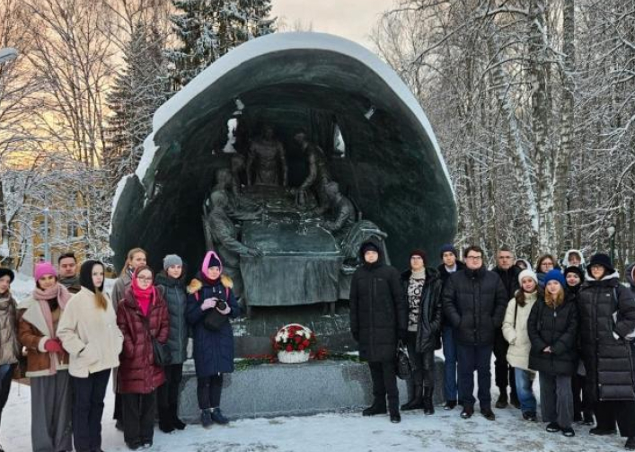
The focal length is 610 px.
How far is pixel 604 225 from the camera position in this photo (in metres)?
24.1

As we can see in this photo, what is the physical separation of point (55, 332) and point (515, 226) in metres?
28.7

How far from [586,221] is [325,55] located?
23615mm

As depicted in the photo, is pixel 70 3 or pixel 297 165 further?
pixel 70 3

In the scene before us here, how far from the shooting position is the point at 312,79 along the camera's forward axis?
21.8 ft

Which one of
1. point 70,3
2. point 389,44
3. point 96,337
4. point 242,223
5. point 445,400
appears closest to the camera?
point 96,337

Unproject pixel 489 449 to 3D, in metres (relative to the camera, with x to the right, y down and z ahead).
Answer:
(1.31, 1.70, 4.71)

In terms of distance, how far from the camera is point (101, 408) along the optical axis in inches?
179

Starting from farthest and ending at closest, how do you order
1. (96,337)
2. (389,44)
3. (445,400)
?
(389,44) → (445,400) → (96,337)

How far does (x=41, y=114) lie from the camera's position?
18.8 metres

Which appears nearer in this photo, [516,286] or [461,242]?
[516,286]

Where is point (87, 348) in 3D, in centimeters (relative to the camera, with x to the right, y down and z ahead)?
(-167, 88, 439)

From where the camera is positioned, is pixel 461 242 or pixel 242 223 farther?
pixel 461 242

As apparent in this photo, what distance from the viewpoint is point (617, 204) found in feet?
73.9

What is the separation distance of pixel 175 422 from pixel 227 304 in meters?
1.11

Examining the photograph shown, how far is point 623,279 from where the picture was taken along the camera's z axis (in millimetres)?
24222

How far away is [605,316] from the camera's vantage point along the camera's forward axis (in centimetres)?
490

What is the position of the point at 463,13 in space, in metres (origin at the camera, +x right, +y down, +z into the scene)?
(3.13, -4.55, 12.87)

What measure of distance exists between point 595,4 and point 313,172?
7.34 meters

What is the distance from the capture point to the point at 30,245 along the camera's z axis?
779 inches

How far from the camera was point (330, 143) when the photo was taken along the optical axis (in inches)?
314

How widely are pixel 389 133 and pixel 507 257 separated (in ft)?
6.84

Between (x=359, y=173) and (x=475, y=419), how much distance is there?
3.52 m
